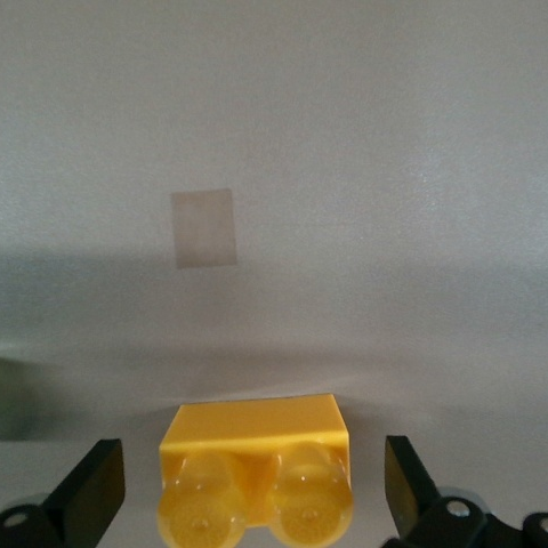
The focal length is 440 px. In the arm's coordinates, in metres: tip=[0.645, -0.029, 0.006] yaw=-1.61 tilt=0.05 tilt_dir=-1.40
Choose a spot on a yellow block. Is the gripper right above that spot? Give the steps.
Yellow block: pixel (251, 462)
Going straight down, the gripper lands at: (256, 446)
Gap right in the picture ≈ -0.001 m
Gap up in the picture ≈ 0.005 m, after correcting for the viewing angle (in raw pixels, the point is below the landing spot)
Picture right, in the arm's axes = (cos(yaw), sin(yaw)) = (cos(-1.61), sin(-1.61)) = (-0.039, -0.999)
Picture up, in the arm's axes = (-sin(yaw), cos(yaw)) = (0.999, -0.039)
Move = gap right × picture right + gap up × picture up = -0.001 × (-0.039, -0.999) + 0.005 × (0.999, -0.039) = (0.005, 0.001) m
Target = tip + move = (0.645, -0.029) + (0.005, 0.001) = (0.650, -0.028) m
Distance to move = √(0.005² + 0.001²) = 0.005 m
Lined up (within 0.02 m)? 0.005 < 0.02, so yes
